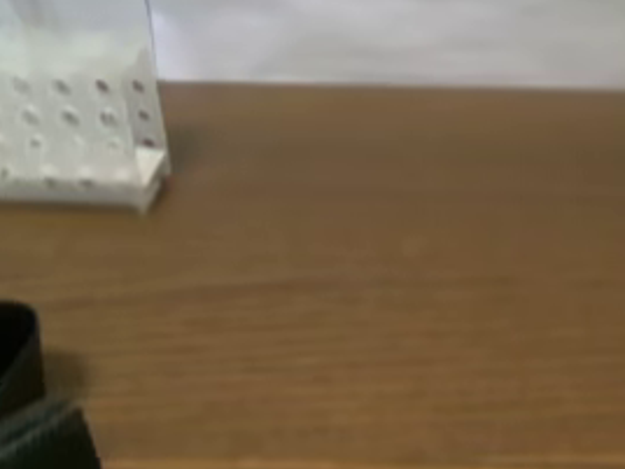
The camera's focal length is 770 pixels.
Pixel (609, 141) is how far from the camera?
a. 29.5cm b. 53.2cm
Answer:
b
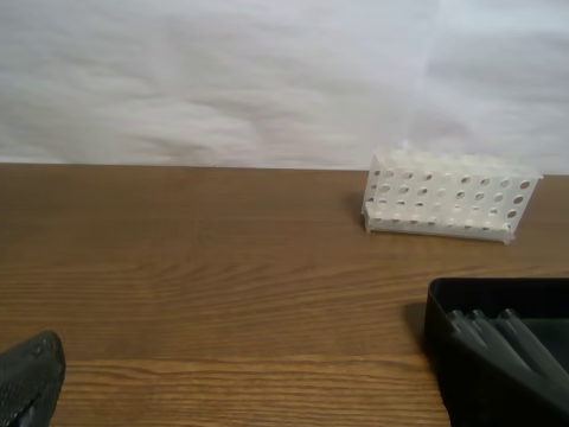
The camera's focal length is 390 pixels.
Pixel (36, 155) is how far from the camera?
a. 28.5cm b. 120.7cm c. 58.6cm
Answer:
c
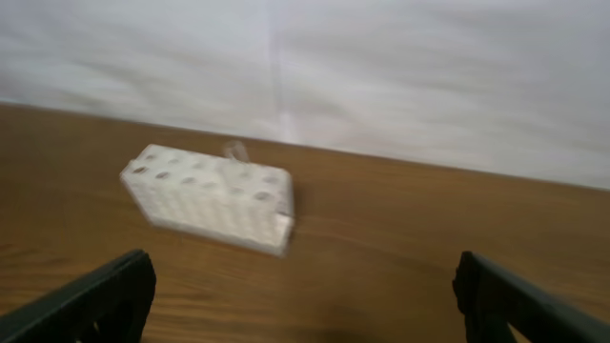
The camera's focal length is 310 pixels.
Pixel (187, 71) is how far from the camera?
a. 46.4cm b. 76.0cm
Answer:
a
